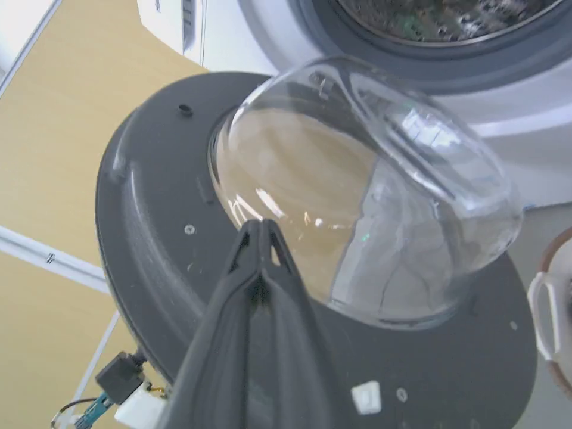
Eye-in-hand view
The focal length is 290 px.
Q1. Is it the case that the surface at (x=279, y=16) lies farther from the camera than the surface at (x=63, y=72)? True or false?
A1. false

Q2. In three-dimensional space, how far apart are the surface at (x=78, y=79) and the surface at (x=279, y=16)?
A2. 91.5 centimetres

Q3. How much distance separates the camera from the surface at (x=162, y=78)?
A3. 99.7 centimetres

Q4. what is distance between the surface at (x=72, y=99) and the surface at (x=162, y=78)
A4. 32.4 centimetres

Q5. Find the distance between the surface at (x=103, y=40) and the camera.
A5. 95.5 centimetres

